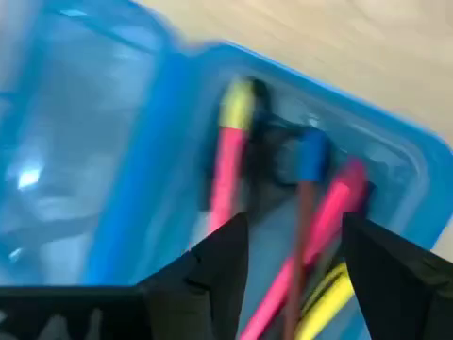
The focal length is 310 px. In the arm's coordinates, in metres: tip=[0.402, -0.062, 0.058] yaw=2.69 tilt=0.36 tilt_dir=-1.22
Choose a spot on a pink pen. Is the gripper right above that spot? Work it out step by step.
Pink pen: at (343, 198)
Spot straight below the gripper: (309, 199)
Offset right in the picture ≈ 0.016 m
Offset up in the picture ≈ 0.002 m
Picture right, in the arm's axes = (cos(yaw), sin(yaw)) = (cos(2.69), sin(2.69)) = (-0.900, 0.436)
Picture up, in the arm's axes = (-sin(yaw), cos(yaw)) = (-0.436, -0.900)
Move = offset right * picture right + offset up * picture up = 0.016 * (-0.900, 0.436) + 0.002 * (-0.436, -0.900) = (-0.015, 0.005) m
Goal = tip + move = (0.402, -0.062) + (-0.015, 0.005) = (0.387, -0.057) m
Length of the move = sqrt((-0.015)^2 + 0.005^2) = 0.016 m
Lined up (within 0.02 m)? 0.016 < 0.02, so yes
